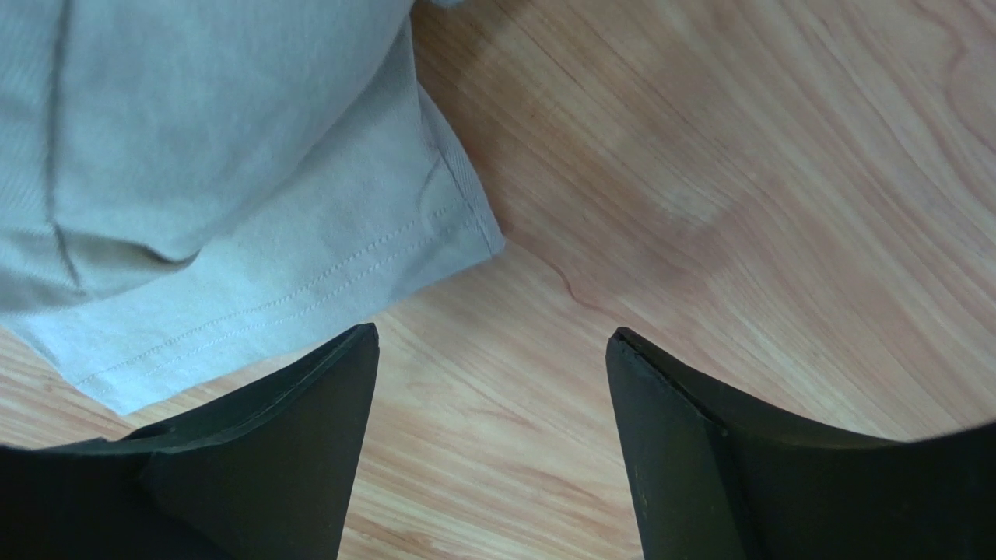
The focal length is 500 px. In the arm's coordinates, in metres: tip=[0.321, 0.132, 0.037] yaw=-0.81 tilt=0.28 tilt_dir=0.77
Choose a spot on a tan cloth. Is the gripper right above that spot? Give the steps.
Tan cloth: pixel (191, 281)
Spot straight below the gripper: (490, 293)
Error right in the picture: about -0.096 m
Error up in the picture: about 0.010 m
Picture right, in the arm's axes = (cos(yaw), sin(yaw)) = (cos(-0.81), sin(-0.81)) = (0.689, -0.724)
Picture up, in the arm's axes = (-sin(yaw), cos(yaw)) = (0.724, 0.689)
Move = error right * picture right + error up * picture up = -0.096 * (0.689, -0.724) + 0.010 * (0.724, 0.689) = (-0.059, 0.076) m
Target = tip + move = (0.321, 0.132) + (-0.059, 0.076) = (0.262, 0.208) m
Distance to move = sqrt((-0.059)^2 + 0.076^2) = 0.096 m
Lined up (within 0.02 m)? 0.096 >= 0.02, so no
